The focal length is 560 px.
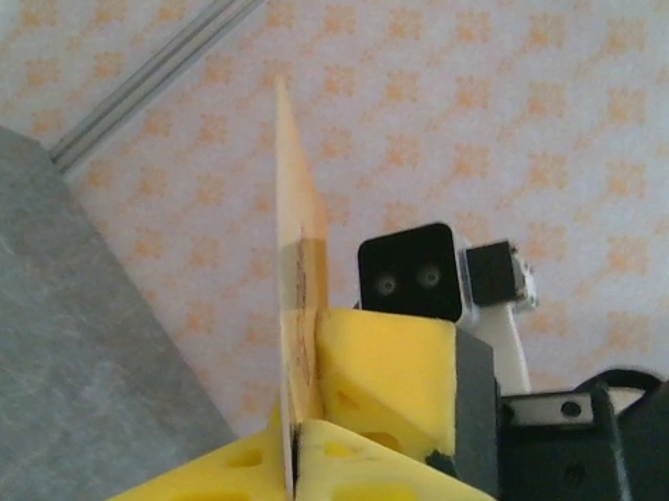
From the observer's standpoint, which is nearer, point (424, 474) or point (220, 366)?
point (424, 474)

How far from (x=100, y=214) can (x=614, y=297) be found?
2.381ft

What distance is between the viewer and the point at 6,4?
23.73 inches

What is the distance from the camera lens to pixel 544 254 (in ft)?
2.35

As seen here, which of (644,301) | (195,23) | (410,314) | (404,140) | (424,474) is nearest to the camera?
(424,474)

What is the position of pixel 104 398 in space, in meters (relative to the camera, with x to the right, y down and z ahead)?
(-0.221, 0.143, 0.517)

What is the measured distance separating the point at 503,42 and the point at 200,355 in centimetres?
59.8

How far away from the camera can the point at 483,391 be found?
0.14 m

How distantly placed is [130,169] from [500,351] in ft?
2.47

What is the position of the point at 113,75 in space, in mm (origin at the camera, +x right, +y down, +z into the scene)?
(-329, -261, 799)

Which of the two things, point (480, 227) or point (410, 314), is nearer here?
point (410, 314)

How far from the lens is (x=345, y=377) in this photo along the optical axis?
0.12 metres

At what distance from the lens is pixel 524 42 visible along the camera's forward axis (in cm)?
75.1

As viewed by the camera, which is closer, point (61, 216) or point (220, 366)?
point (61, 216)

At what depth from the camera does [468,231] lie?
73.5cm

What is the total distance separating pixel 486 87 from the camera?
75.4cm

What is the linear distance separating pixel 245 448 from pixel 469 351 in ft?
0.25

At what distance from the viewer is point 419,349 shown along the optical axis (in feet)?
0.42

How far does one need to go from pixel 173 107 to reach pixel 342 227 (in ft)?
1.07

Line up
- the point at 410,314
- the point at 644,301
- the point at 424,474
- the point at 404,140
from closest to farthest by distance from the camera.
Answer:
the point at 424,474 < the point at 410,314 < the point at 644,301 < the point at 404,140

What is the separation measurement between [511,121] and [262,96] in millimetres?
351

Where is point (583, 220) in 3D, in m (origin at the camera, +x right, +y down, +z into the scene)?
(0.310, -0.038, 0.711)

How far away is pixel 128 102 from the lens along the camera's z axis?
2.716 ft
